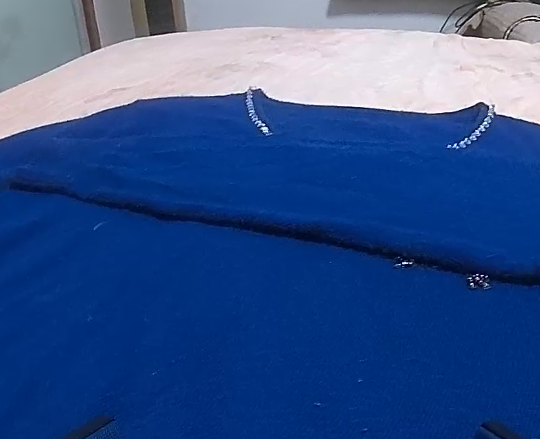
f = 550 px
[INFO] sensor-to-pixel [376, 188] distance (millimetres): 274
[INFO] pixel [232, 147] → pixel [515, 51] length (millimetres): 442
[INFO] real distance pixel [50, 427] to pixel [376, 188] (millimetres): 189
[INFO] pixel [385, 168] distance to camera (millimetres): 295
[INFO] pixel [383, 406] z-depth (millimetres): 163
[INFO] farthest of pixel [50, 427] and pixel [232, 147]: pixel [232, 147]
